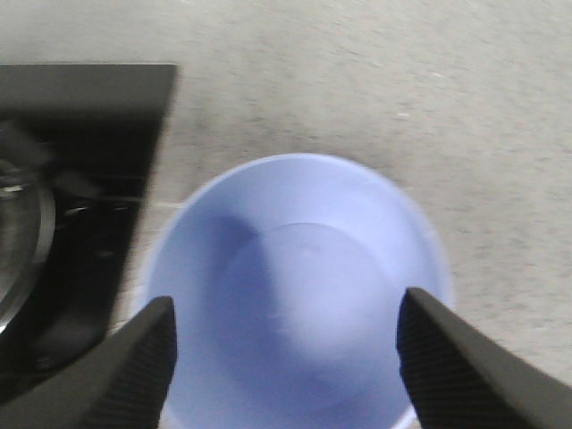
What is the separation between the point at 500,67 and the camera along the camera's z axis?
32.0 cm

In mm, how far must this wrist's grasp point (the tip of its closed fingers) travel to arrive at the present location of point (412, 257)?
120

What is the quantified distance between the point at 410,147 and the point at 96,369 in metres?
0.265

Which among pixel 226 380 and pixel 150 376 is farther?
pixel 226 380

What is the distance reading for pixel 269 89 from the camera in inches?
13.46

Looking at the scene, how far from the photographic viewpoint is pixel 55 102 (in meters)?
0.361

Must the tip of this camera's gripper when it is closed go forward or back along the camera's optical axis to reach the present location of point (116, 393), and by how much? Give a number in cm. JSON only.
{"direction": "back", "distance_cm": 4.0}

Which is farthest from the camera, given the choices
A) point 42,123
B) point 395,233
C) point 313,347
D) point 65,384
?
point 42,123

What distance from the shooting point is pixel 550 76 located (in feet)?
1.021

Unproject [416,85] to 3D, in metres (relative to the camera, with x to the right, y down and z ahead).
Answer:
(0.093, -0.088, 0.324)

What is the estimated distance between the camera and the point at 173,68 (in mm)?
359

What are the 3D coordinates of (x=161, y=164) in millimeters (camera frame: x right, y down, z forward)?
(-97, -30, 331)

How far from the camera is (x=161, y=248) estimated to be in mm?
232

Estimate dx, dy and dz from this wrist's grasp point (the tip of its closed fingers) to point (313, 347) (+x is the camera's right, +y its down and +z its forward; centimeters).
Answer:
(1.3, 5.1, 13.8)

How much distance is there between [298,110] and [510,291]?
18.8cm

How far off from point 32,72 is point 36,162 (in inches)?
4.20

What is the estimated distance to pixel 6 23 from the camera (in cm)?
41.5

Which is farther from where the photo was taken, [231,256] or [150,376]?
[231,256]

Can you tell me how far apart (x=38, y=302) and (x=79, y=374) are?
0.850ft

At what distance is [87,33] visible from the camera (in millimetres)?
395

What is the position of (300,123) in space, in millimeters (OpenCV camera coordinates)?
(8, -61, 326)

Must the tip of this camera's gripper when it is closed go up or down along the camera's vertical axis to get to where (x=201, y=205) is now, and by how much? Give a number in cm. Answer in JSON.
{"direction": "up", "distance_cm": 3.2}

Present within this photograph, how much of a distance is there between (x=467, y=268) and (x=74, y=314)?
0.254m

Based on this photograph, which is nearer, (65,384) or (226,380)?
(65,384)

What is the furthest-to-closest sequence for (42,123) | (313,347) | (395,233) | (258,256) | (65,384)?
(42,123), (258,256), (313,347), (395,233), (65,384)

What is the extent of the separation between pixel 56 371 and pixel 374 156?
0.250m

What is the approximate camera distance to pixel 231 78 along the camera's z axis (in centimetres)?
35.2
